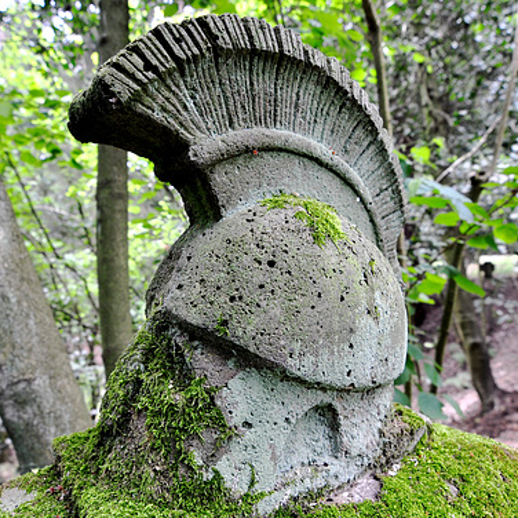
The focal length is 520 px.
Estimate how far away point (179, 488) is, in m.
0.502
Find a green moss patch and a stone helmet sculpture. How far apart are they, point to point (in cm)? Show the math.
Green moss patch: at (310, 216), depth ≈ 56.9 cm
Stone helmet sculpture: at (267, 226), depth ≈ 54.9 cm
Offset across the image ≈ 5.0 cm
Depth offset = 56.9 - 54.9 = 2.0 cm
Straight-line distance = √(offset across the image² + depth offset²) = √(5.0² + 2.0²) = 5.4 cm
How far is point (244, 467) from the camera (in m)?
0.521
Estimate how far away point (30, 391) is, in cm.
85.6
